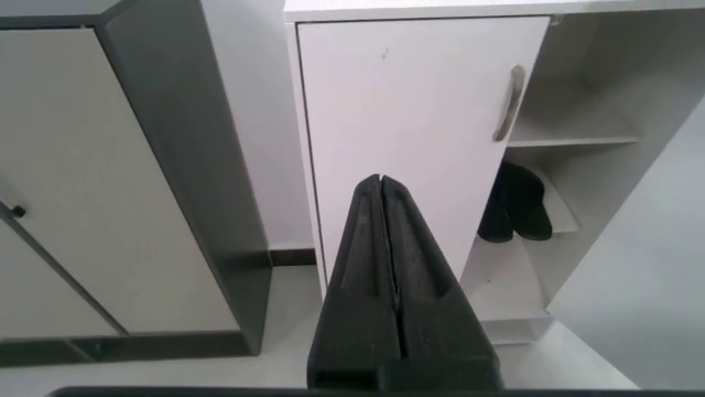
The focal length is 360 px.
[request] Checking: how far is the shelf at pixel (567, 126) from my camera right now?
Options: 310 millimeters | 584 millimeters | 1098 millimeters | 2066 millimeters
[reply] 584 millimeters
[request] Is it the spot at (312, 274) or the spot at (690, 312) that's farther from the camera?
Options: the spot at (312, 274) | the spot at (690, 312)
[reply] the spot at (312, 274)
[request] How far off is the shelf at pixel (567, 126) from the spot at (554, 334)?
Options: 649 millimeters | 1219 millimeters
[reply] 649 millimeters
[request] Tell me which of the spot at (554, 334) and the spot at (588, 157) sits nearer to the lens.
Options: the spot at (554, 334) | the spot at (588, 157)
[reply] the spot at (588, 157)
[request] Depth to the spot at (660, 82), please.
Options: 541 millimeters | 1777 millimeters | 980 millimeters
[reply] 541 millimeters
